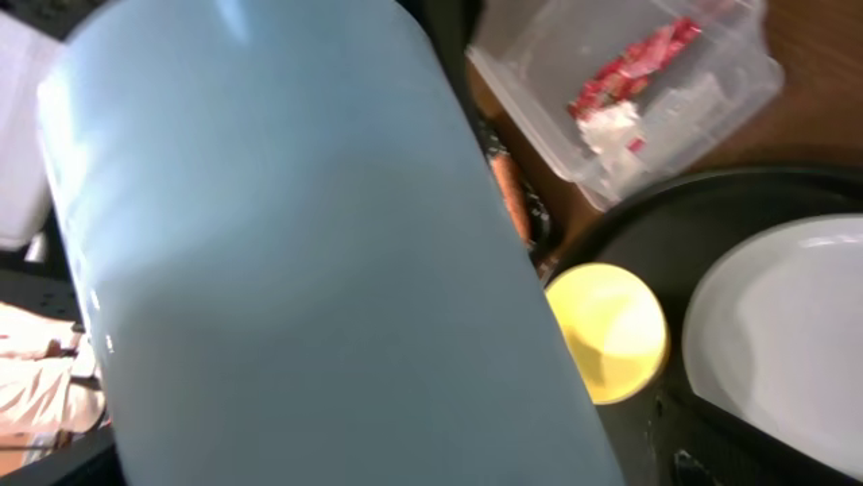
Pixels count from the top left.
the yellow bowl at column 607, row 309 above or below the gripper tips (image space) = above
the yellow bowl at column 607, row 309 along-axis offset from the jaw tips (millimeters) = 283
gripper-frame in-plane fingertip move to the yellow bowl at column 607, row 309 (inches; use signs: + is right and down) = 6.7, 6.4
